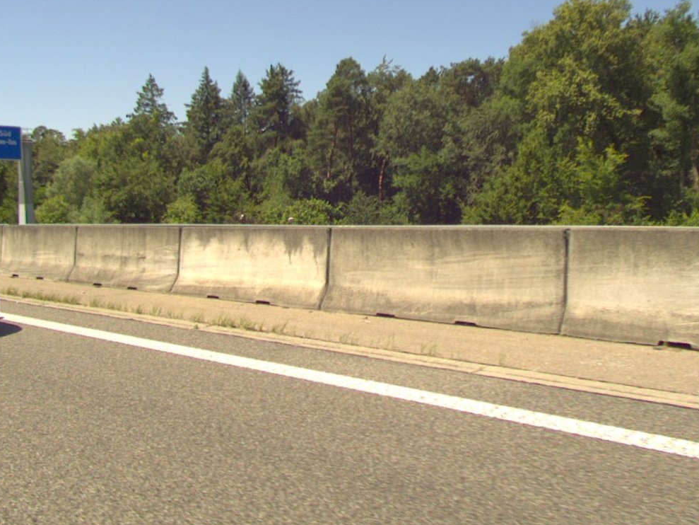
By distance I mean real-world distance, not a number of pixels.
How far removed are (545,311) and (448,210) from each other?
67.6 meters

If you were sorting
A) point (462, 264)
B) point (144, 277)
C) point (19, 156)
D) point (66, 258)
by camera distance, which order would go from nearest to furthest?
point (462, 264), point (144, 277), point (66, 258), point (19, 156)

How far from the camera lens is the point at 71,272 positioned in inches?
572

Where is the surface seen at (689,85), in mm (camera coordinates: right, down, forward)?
(27096, -13781, 56670)

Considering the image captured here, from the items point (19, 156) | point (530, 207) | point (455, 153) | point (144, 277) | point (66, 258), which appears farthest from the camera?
point (455, 153)

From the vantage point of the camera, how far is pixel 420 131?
2809 inches

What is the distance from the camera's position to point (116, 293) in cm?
1282

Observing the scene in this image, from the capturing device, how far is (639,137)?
208 ft

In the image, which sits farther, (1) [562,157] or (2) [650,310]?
(1) [562,157]

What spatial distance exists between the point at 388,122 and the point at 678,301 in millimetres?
70070

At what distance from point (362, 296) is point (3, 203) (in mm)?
64773

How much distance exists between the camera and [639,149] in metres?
62.1

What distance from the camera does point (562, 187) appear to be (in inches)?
1537

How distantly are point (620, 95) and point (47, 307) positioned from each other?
189ft

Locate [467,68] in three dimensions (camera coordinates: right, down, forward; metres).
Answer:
(13.15, -21.07, 78.25)

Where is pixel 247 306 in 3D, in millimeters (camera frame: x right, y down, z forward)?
(-1572, 656, 10857)

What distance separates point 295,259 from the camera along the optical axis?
34.7ft

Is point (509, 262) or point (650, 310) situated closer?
point (650, 310)

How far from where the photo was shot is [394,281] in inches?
373

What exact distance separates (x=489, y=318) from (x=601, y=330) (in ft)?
4.36

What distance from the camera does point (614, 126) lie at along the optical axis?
58358 mm

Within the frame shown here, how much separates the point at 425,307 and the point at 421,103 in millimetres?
65306

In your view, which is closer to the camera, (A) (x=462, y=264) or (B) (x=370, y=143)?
(A) (x=462, y=264)
